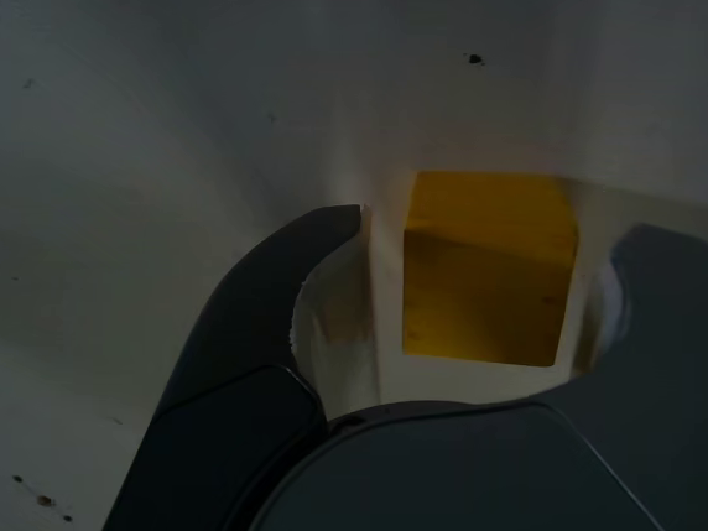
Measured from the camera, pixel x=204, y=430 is 6.7 cm away.
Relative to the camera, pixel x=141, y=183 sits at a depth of 17.0 cm.
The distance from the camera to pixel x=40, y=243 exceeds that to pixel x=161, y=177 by 2.7 cm.
